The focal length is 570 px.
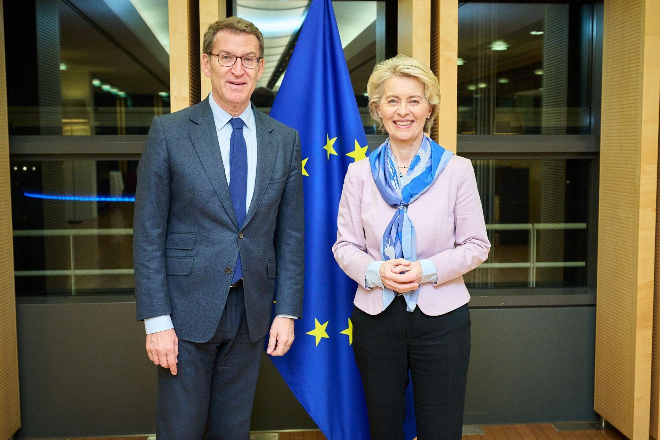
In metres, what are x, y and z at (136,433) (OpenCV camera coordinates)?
(-1.07, 1.19, 3.19)

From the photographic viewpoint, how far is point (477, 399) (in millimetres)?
3318

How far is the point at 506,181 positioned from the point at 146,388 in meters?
2.40

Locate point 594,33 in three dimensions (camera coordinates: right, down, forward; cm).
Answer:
(156, -110, 339)

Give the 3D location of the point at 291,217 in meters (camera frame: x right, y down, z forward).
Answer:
(-0.13, -0.01, 2.01)

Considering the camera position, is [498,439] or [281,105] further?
[498,439]

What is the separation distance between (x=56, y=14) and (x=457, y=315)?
276 centimetres

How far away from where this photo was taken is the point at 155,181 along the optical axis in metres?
1.80

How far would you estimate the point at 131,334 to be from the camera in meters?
3.16

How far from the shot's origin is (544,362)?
11.0 ft

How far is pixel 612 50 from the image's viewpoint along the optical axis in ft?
10.2

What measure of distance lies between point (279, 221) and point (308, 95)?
2.21ft

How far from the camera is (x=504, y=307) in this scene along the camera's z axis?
3340mm

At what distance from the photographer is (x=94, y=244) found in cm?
332

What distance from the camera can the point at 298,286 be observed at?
2.02 m

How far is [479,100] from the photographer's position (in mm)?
3422

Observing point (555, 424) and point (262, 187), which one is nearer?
point (262, 187)

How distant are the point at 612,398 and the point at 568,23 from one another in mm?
2179

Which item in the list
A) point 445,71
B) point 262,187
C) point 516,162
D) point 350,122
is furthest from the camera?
point 516,162

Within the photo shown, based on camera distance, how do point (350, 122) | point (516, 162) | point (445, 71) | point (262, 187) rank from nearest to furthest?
point (262, 187)
point (350, 122)
point (445, 71)
point (516, 162)

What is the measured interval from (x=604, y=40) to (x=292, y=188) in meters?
2.22

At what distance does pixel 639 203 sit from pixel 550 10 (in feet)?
4.29
